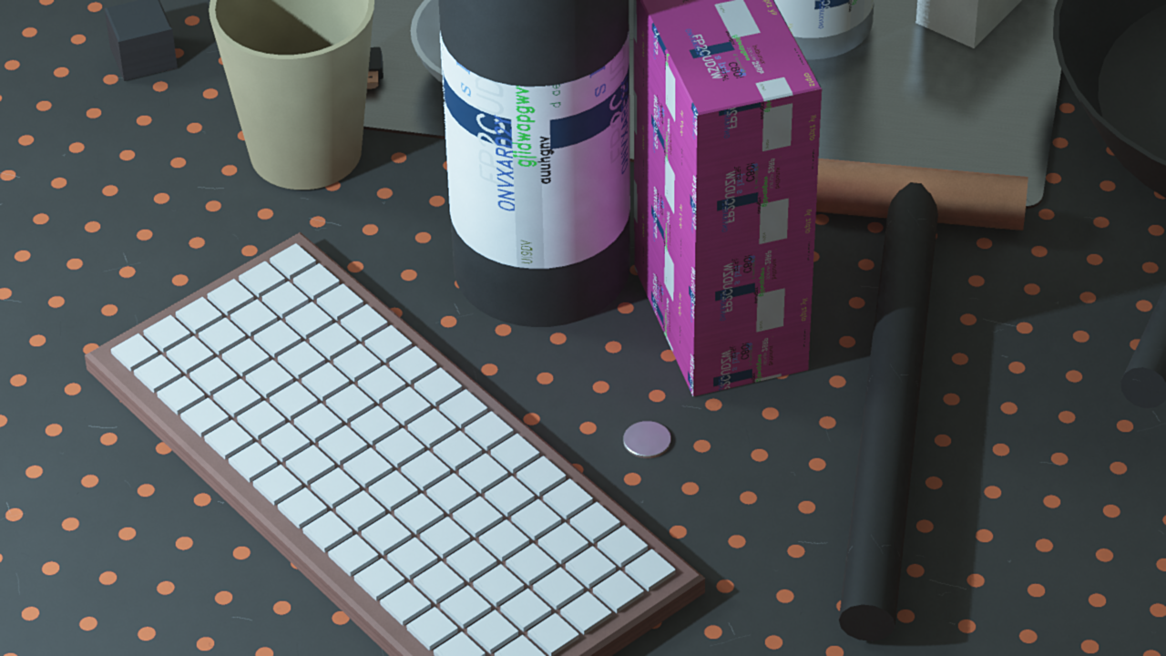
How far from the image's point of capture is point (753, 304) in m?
1.571

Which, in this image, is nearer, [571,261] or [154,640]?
[154,640]

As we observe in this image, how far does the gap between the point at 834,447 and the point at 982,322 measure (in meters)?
0.113

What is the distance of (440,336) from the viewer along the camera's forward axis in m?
1.635

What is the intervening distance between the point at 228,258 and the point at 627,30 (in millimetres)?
256

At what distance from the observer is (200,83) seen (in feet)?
5.807

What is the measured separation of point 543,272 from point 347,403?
0.115 meters

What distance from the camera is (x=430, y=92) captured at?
5.771ft

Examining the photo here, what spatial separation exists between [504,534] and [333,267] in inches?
7.81

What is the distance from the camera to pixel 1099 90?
1.750m

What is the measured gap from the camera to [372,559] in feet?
4.962

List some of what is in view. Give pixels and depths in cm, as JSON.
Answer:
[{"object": "cup", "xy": [297, 93], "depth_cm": 164.9}, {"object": "box", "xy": [725, 186], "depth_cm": 151.2}]

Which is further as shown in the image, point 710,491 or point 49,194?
point 49,194

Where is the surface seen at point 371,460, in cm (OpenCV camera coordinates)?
(-9.8, 6.1, 155.4)

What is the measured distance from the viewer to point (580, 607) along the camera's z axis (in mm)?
1490

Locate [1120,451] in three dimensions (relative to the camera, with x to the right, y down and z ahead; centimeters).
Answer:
(25.3, 5.8, 157.5)

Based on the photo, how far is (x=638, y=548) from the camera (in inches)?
59.59
